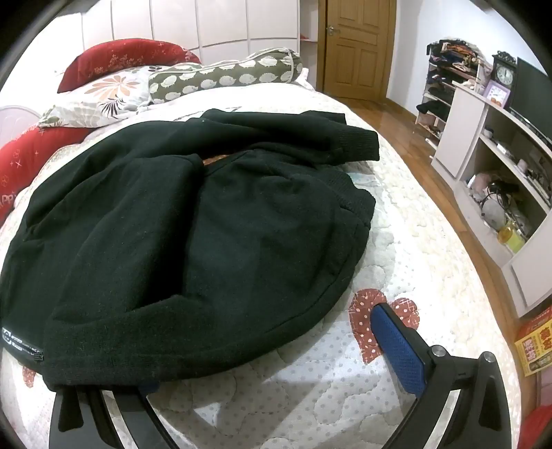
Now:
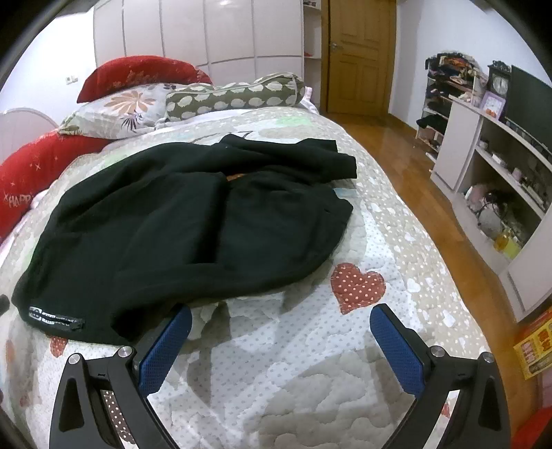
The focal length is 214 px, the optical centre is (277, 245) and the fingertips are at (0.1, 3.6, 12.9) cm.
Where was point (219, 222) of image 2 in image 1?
[188, 226]
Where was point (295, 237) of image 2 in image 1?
[298, 249]
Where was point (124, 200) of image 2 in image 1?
[83, 198]
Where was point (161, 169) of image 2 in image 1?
[124, 156]
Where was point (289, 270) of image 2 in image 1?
[290, 313]
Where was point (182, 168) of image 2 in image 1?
[147, 151]
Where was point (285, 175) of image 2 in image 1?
[280, 154]
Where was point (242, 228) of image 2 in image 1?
[219, 234]
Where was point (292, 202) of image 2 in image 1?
[291, 194]
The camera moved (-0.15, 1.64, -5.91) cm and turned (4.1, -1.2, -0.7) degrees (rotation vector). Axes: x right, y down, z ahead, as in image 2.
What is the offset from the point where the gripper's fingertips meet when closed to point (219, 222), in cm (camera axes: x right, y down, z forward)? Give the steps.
Match in image 1: (188, 226)
Lens distortion: too large to triangulate
Depth ~ 18.4 cm
Right of the camera = (x - centre x) * depth / focal length = (219 - 277) * 18.4 / 214 = -5.0 cm
Down from the camera = (y - centre y) * depth / focal length = (222 - 245) * 18.4 / 214 = -2.0 cm
From the fingertips = (right, down, depth) - fingertips = (-5.0, -2.0, 18.4) - (0.1, 3.6, 12.9) = (-5.1, -5.6, 5.5) cm
Between the fingers? no
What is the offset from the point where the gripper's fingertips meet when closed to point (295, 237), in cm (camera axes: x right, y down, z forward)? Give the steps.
Match in image 1: (298, 249)
Lens distortion: small
Without the rotation = (298, 249) rotated by (-4.1, 1.2, 0.7) degrees = (302, 265)
Shift in y = 265 - 237 = 28 px
Pixels from centre = 265 - 245 = 20 px
Depth = (focal length * move down - pixels from centre * move ahead) / shift = (214 * 1.64 - 20 * (-5.91)) / 28 = (350.96 - (-118.2)) / 28 = 469.16 / 28 = 16.8 cm
Right of the camera = (x - centre x) * depth / focal length = (295 - 277) * 16.8 / 214 = 1.4 cm
Down from the camera = (y - centre y) * depth / focal length = (237 - 245) * 16.8 / 214 = -0.6 cm
From the fingertips = (right, down, depth) - fingertips = (1.4, -0.6, 16.8) - (0.1, 3.6, 12.9) = (1.3, -4.2, 3.9) cm
Between the fingers? no
